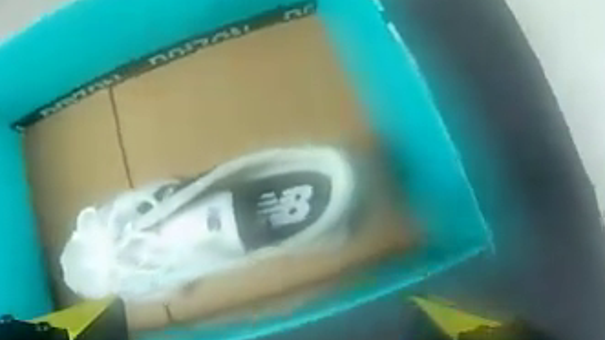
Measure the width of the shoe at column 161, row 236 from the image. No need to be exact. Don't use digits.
Seven centimetres.

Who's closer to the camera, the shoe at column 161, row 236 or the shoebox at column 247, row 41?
The shoe.

